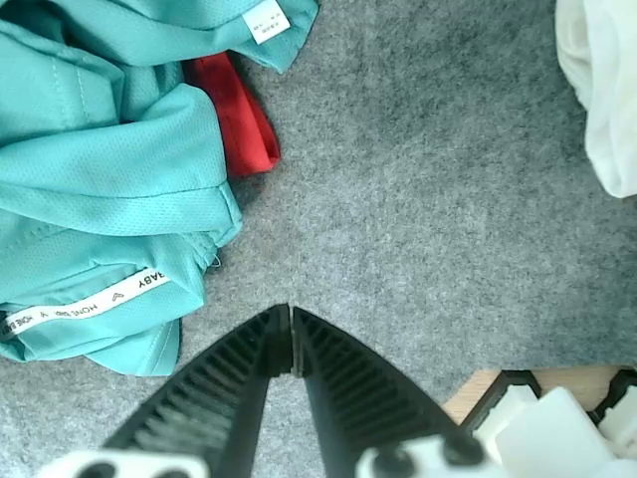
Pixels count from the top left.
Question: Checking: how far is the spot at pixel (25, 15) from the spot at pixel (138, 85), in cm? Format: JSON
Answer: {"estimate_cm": 3.8}

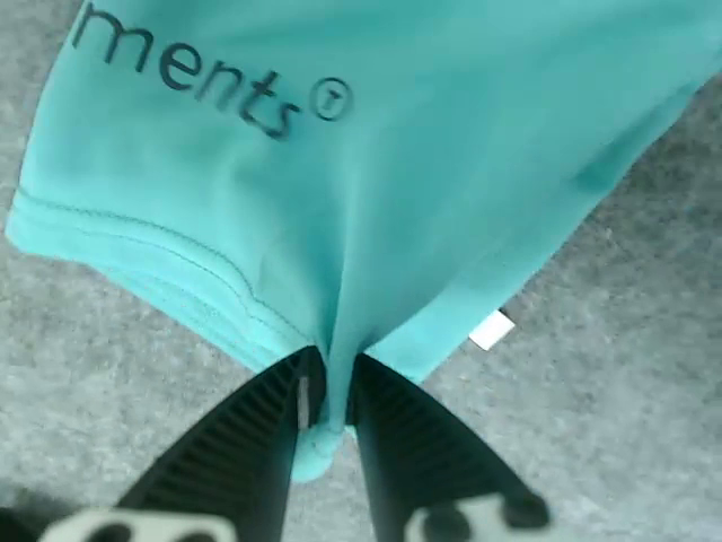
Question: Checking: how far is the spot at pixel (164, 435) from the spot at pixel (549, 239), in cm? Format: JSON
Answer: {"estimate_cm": 15.7}

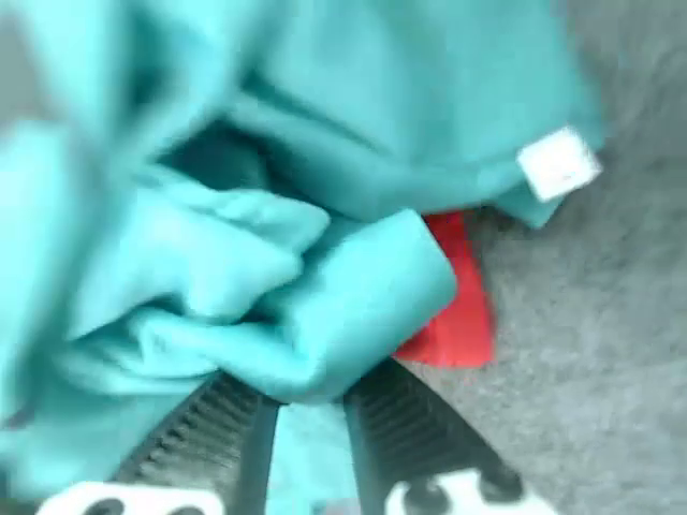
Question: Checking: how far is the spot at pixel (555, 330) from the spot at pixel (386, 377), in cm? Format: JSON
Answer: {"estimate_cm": 7.7}

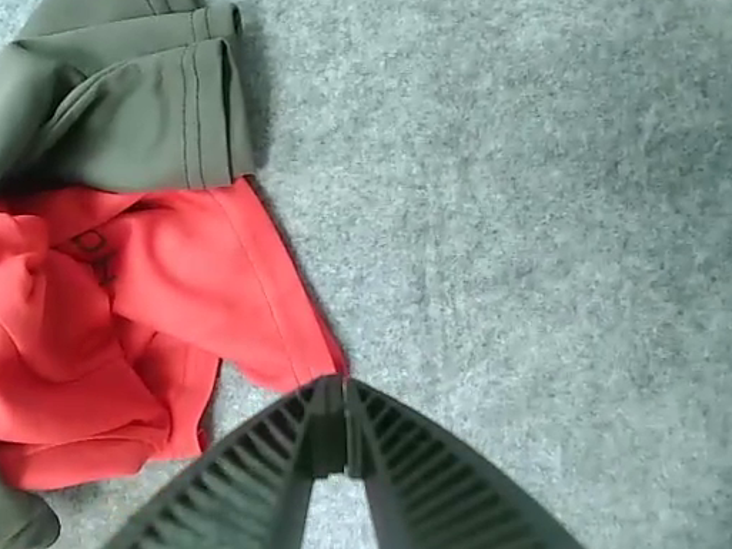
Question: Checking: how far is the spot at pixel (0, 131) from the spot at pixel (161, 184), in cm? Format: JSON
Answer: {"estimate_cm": 6.2}

